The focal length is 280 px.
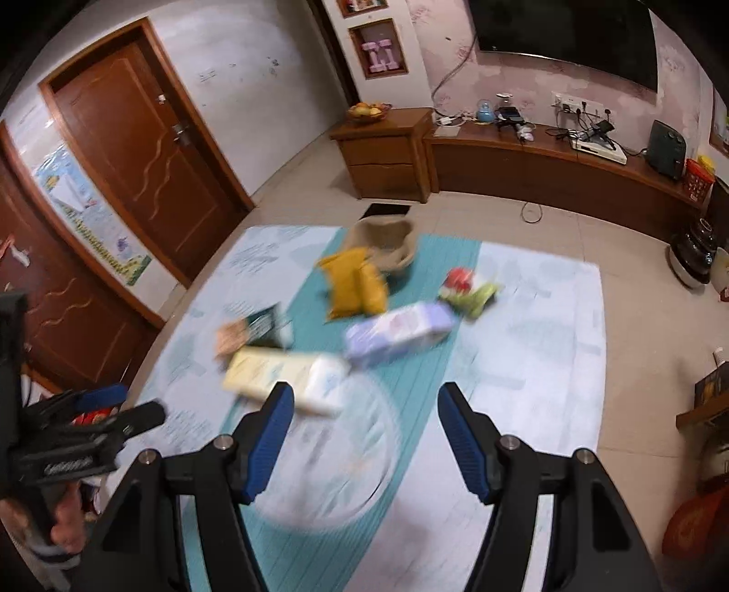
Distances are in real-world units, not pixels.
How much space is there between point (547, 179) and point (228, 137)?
2.220 meters

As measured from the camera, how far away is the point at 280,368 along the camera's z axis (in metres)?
0.278

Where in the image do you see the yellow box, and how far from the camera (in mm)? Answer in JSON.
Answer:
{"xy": [282, 373], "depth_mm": 274}

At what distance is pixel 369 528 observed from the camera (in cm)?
20.3

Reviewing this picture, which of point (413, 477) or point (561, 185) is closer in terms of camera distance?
point (413, 477)

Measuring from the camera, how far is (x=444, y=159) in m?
1.296

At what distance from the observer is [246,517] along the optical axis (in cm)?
23.0

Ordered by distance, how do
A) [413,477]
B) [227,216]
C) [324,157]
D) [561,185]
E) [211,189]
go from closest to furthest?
[413,477] < [561,185] < [211,189] < [227,216] < [324,157]

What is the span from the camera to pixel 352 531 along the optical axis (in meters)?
0.204

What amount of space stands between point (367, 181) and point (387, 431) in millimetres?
1555

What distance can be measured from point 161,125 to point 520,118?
91.27 inches

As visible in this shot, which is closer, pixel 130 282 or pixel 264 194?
pixel 130 282

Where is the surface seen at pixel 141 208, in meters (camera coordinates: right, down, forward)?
(-1.567, -0.735, 1.374)

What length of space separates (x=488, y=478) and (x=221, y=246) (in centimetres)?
222.6

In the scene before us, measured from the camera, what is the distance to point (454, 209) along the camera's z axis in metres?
1.373

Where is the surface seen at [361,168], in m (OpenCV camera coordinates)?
(-0.026, -0.837, 1.451)

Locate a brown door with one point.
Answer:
[141, 150]

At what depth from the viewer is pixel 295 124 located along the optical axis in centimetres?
220.3

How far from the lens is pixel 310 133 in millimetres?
2418
